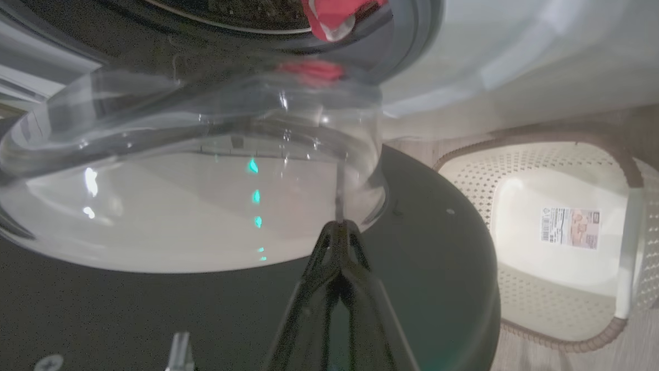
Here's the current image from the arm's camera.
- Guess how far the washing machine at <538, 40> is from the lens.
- Approximately 20.2 centimeters
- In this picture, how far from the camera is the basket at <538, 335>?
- Approximately 28.8 centimeters
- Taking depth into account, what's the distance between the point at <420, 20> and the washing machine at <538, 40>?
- Approximately 9.0 centimeters
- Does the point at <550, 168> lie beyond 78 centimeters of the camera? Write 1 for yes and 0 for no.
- 0
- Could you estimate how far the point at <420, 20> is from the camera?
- Approximately 22.2 centimeters
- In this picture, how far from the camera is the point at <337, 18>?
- Approximately 34.7 centimeters
